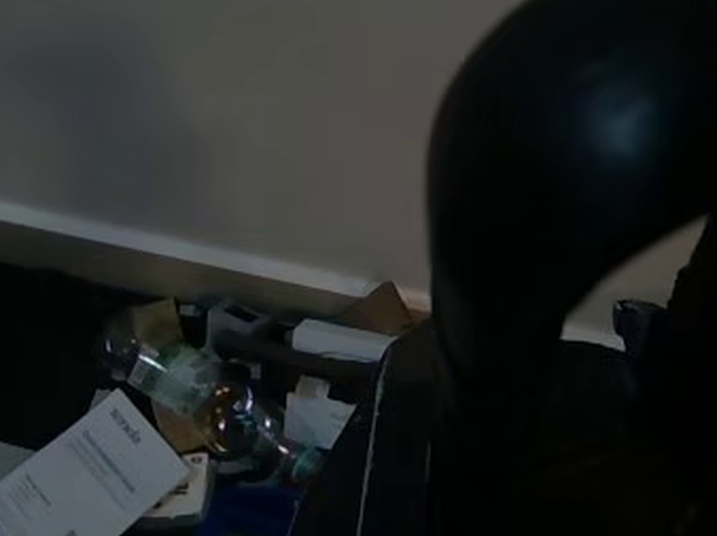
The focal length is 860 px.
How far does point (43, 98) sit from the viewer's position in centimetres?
52.1

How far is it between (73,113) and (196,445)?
0.264m

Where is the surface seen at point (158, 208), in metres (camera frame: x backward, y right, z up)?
(-0.619, -0.138, 0.043)

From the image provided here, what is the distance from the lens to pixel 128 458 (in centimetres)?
66.1

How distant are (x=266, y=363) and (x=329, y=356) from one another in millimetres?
47

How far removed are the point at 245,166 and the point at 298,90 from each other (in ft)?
0.324

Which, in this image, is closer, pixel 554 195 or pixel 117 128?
pixel 554 195

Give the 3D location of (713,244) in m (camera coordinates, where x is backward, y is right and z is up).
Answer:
(-0.059, 0.025, 0.002)

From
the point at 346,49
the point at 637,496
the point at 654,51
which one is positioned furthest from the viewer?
the point at 346,49

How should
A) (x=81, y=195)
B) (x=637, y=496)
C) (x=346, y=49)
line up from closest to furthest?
(x=637, y=496) → (x=346, y=49) → (x=81, y=195)

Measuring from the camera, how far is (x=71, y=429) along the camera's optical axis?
0.663 metres

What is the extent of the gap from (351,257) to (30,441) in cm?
26.6

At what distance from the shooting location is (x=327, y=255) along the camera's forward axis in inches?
24.73

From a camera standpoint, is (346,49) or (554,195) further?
(346,49)

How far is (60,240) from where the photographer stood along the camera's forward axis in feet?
2.202

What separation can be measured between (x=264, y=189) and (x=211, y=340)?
0.144m

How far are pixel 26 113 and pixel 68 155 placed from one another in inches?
1.73

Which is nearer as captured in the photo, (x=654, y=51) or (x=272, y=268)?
(x=654, y=51)

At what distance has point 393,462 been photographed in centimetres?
7.4

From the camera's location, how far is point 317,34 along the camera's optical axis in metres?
0.416

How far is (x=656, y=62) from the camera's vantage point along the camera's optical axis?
0.044 metres

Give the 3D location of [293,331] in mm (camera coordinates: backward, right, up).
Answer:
(-672, -48, -47)

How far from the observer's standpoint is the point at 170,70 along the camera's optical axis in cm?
46.9
